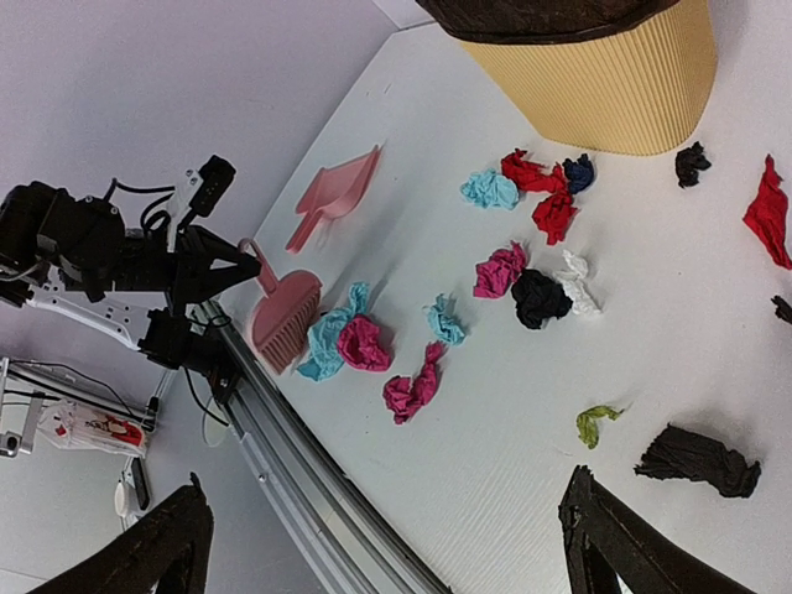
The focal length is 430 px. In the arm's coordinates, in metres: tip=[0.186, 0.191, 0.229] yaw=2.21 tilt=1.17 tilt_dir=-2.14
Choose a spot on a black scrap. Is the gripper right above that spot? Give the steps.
Black scrap: pixel (677, 454)
Going straight down, the gripper lands at: (604, 509)
Error right in the picture ≈ 0.058 m
Error up in the picture ≈ 0.023 m
Picture right, in the arm's axes = (cos(yaw), sin(yaw)) = (cos(2.21), sin(2.21)) = (-0.597, 0.803)
Picture up, in the arm's axes = (-sin(yaw), cos(yaw)) = (-0.803, -0.597)
Move = error right × picture right + error up × picture up = 0.058 × (-0.597, 0.803) + 0.023 × (-0.803, -0.597) = (-0.053, 0.033) m
New position = tip + move = (0.186, 0.191) + (-0.053, 0.033) = (0.133, 0.224) m
Length of the move = √((-0.053)² + 0.033²) = 0.062 m
Lined up (within 0.02 m)? 0.062 ≥ 0.02, so no
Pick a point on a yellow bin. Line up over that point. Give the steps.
Yellow bin: pixel (628, 92)
Going straight down, the gripper lands at: (604, 509)
Error right in the picture ≈ 0.125 m
Error up in the picture ≈ 0.269 m
Picture right, in the arm's axes = (cos(yaw), sin(yaw)) = (cos(2.21), sin(2.21)) = (-0.597, 0.803)
Picture up, in the arm's axes = (-sin(yaw), cos(yaw)) = (-0.803, -0.597)
Move = error right × picture right + error up × picture up = 0.125 × (-0.597, 0.803) + 0.269 × (-0.803, -0.597) = (-0.291, -0.060) m
New position = tip + move = (0.186, 0.191) + (-0.291, -0.060) = (-0.105, 0.131) m
Length of the move = √((-0.291)² + (-0.060)²) = 0.297 m
Lined up already (within 0.02 m)? 0.297 ≥ 0.02, so no
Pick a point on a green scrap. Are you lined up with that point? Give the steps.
Green scrap: pixel (587, 420)
Going straight down, the gripper lands at: (604, 509)
Error right in the picture ≈ -0.002 m
Error up in the picture ≈ 0.068 m
Picture right, in the arm's axes = (cos(yaw), sin(yaw)) = (cos(2.21), sin(2.21)) = (-0.597, 0.803)
Picture up, in the arm's axes = (-sin(yaw), cos(yaw)) = (-0.803, -0.597)
Move = error right × picture right + error up × picture up = -0.002 × (-0.597, 0.803) + 0.068 × (-0.803, -0.597) = (-0.053, -0.042) m
New position = tip + move = (0.186, 0.191) + (-0.053, -0.042) = (0.133, 0.149) m
Length of the move = √((-0.053)² + (-0.042)²) = 0.068 m
Lined up (within 0.02 m)? 0.068 ≥ 0.02, so no
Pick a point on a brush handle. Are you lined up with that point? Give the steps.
Brush handle: pixel (267, 281)
Going straight down, the gripper lands at: (604, 509)
Error right in the picture ≈ -0.277 m
Error up in the picture ≈ 0.263 m
Picture right, in the arm's axes = (cos(yaw), sin(yaw)) = (cos(2.21), sin(2.21)) = (-0.597, 0.803)
Picture up, in the arm's axes = (-sin(yaw), cos(yaw)) = (-0.803, -0.597)
Move = error right × picture right + error up × picture up = -0.277 × (-0.597, 0.803) + 0.263 × (-0.803, -0.597) = (-0.046, -0.379) m
New position = tip + move = (0.186, 0.191) + (-0.046, -0.379) = (0.140, -0.188) m
Length of the move = √((-0.046)² + (-0.379)²) = 0.382 m
Lined up (within 0.02 m)? 0.382 ≥ 0.02, so no
